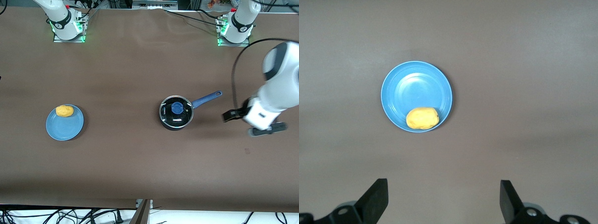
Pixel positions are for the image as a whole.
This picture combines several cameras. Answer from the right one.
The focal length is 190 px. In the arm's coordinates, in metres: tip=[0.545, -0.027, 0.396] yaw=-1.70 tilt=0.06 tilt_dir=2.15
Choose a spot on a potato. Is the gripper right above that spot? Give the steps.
Potato: pixel (423, 118)
Where the gripper would land: (459, 113)
Offset right in the image ~ -0.097 m
Offset up in the image ~ -0.008 m
Image right, in the arm's axes = (cos(yaw), sin(yaw)) = (cos(-1.70), sin(-1.70)) = (-0.129, -0.992)
Image up, in the arm's axes = (-sin(yaw), cos(yaw)) = (0.992, -0.129)
Move = offset right * image right + offset up * image up = -0.097 * (-0.129, -0.992) + (-0.008) * (0.992, -0.129) = (0.005, 0.097) m
New position = tip + move = (0.545, -0.027) + (0.005, 0.097) = (0.550, 0.070) m
Distance to move = sqrt(0.005**2 + 0.097**2) = 0.097 m
Lined up (within 0.02 m)? 0.097 >= 0.02, so no
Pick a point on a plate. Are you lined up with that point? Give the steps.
Plate: pixel (410, 86)
Where the gripper would land: (459, 113)
Offset right in the image ~ -0.140 m
Offset up in the image ~ 0.081 m
Image right, in the arm's axes = (cos(yaw), sin(yaw)) = (cos(-1.70), sin(-1.70)) = (-0.129, -0.992)
Image up, in the arm's axes = (-sin(yaw), cos(yaw)) = (0.992, -0.129)
Move = offset right * image right + offset up * image up = -0.140 * (-0.129, -0.992) + 0.081 * (0.992, -0.129) = (0.098, 0.128) m
New position = tip + move = (0.545, -0.027) + (0.098, 0.128) = (0.643, 0.101) m
Distance to move = sqrt(0.098**2 + 0.128**2) = 0.161 m
Lined up (within 0.02 m)? 0.161 >= 0.02, so no
